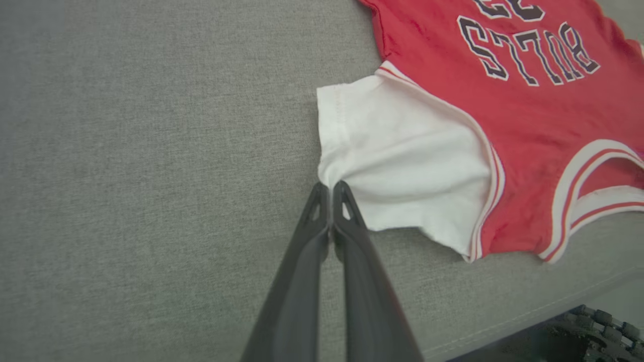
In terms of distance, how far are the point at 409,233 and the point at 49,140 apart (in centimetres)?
22.0

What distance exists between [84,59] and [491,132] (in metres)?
0.284

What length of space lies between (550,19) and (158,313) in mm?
393

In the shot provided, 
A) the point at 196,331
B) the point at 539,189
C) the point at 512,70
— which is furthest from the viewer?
the point at 512,70

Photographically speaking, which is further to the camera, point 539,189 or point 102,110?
point 539,189

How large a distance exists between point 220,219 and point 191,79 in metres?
0.094

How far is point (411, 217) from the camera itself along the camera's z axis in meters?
0.153

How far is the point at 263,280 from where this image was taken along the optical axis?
13.3cm

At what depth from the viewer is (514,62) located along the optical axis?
0.676 feet

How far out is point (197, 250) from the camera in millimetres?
130

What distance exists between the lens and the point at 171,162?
139mm

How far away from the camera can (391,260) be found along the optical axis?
0.485 ft

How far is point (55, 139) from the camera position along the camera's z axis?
13.1 centimetres

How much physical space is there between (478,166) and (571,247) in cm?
10.2

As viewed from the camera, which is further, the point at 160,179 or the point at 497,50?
the point at 497,50

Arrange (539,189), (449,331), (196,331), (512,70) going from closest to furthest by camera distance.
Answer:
(196,331), (449,331), (539,189), (512,70)

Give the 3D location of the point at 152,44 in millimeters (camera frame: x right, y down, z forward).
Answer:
(-114, -86, 161)

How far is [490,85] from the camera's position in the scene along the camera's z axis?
195 millimetres

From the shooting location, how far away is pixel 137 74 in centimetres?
15.2

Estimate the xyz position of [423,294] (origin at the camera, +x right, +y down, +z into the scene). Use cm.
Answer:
(6.2, 7.4, 14.7)

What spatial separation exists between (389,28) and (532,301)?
225 mm

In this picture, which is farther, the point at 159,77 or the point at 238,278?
the point at 159,77

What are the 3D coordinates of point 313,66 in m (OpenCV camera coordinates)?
(-0.006, -0.076, 0.176)
